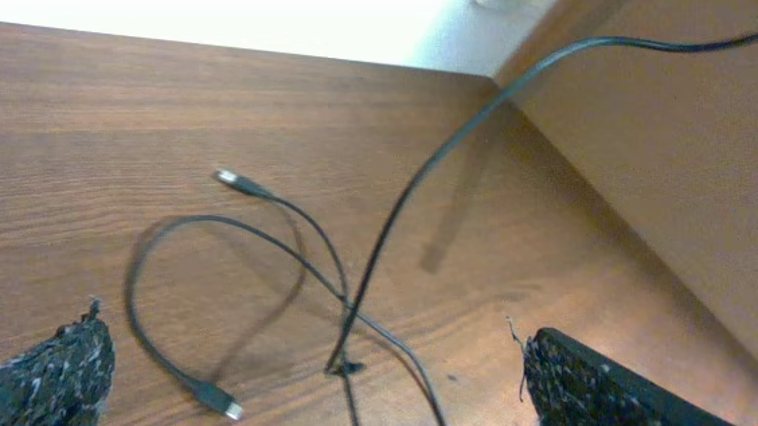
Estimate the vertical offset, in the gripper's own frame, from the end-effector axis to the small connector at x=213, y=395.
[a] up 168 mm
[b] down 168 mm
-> b
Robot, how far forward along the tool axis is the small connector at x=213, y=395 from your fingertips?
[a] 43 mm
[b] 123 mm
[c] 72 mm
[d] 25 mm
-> b
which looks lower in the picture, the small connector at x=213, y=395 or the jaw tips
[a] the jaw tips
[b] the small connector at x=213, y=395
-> b
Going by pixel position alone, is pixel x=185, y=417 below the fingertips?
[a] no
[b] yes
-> b
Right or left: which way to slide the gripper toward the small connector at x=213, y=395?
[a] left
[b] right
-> a
